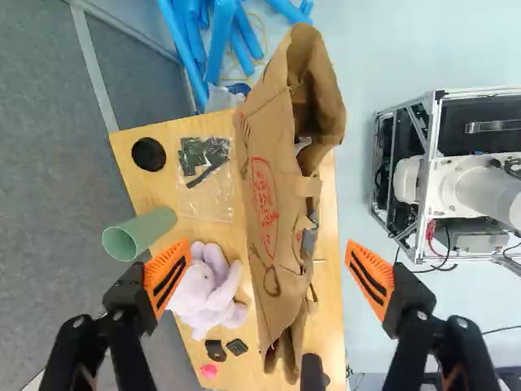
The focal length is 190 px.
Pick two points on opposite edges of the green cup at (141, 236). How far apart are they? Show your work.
True size ~ 8.0 cm
Edge pixels: (134, 217), (146, 247)
Apparent size = sqrt((146 - 134)**2 + (247 - 217)**2) = 32 px
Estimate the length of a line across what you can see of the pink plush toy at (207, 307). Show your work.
True size ~ 24.8 cm
Edge pixels: (195, 339), (226, 260)
Apparent size = sqrt((226 - 195)**2 + (339 - 260)**2) = 85 px
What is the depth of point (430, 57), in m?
0.900
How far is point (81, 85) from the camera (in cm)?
51.1
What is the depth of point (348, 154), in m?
1.091
